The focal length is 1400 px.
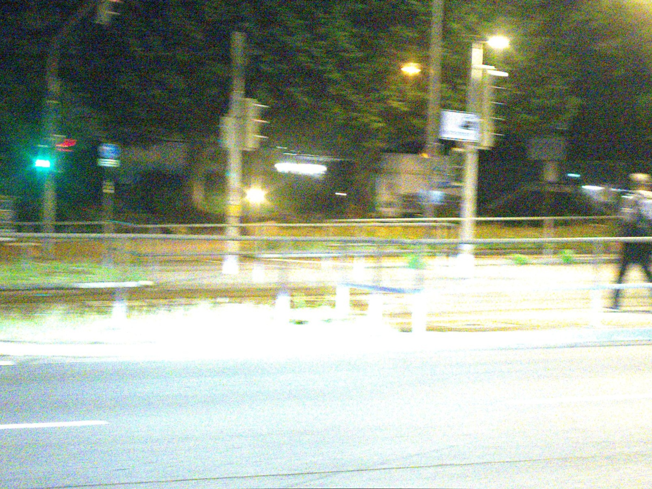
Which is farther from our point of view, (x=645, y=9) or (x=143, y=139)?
(x=143, y=139)

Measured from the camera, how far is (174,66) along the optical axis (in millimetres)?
43486

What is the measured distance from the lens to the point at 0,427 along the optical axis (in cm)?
880

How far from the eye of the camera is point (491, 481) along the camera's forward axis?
7547mm

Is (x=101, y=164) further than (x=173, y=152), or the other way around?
(x=173, y=152)

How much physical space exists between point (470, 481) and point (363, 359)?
15.1 ft

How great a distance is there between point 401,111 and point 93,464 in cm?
3776

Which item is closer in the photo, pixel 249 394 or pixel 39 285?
pixel 249 394

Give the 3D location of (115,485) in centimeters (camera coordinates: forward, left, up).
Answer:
(734, 111, -125)

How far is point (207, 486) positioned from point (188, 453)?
918 mm

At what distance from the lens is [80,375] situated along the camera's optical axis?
11.2m

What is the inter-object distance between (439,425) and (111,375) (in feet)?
10.7

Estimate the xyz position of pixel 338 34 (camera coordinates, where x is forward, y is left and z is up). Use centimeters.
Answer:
(4197, -37, 626)

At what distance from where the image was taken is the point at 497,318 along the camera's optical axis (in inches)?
613

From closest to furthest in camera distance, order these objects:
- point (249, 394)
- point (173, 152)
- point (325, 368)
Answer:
point (249, 394)
point (325, 368)
point (173, 152)

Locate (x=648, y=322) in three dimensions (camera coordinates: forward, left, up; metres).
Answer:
(14.74, -3.41, -0.82)

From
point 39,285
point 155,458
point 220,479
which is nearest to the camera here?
point 220,479

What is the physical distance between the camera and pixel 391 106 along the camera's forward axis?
42.7m

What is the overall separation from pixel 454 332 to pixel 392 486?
612 centimetres

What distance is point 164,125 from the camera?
52520mm

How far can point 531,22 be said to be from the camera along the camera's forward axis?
4463 centimetres

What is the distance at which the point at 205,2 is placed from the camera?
142ft

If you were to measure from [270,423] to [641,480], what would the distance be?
8.45ft
